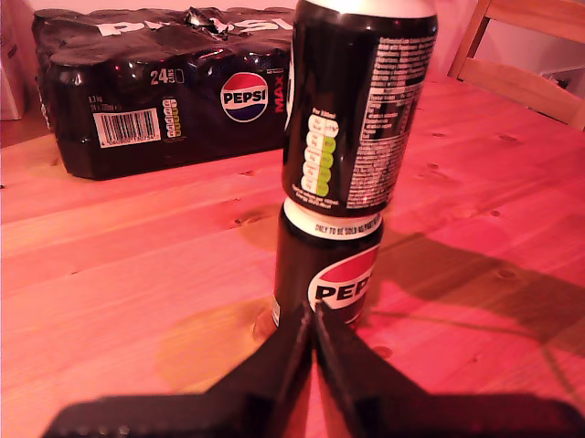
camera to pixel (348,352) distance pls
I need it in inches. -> 3.8 inches.
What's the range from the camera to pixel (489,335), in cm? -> 32.0 centimeters.
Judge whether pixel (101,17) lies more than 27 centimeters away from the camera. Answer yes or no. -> Yes.
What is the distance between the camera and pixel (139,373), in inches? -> 10.6 inches.
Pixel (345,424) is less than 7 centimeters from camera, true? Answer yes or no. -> No.
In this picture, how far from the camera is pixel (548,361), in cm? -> 30.5 centimeters.
